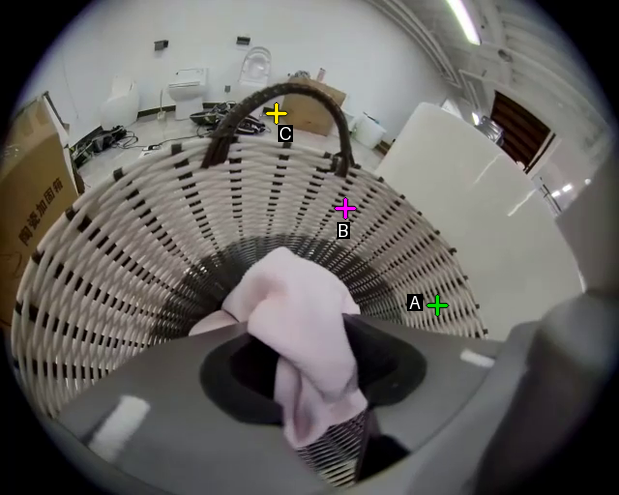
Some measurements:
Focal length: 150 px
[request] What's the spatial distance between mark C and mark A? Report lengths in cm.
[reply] 277.4
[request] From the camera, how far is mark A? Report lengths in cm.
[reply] 19.3
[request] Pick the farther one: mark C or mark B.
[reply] mark C
